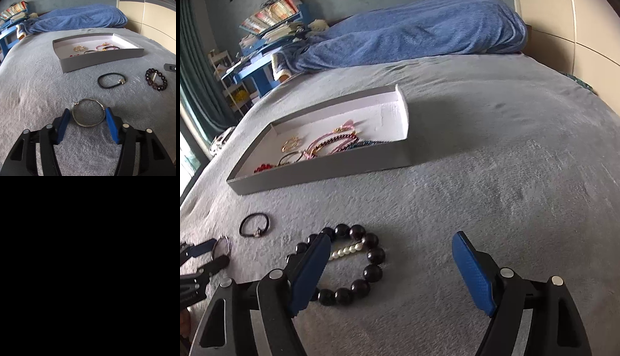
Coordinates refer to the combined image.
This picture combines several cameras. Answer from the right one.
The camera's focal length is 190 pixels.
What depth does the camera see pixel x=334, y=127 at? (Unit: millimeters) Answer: approx. 316 mm
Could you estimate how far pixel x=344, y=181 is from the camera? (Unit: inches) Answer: approx. 8.5 in
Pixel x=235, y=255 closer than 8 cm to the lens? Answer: no
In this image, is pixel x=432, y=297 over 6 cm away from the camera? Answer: yes
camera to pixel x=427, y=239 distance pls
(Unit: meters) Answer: approx. 0.149 m
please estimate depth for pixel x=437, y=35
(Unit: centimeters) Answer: approx. 71.6 cm
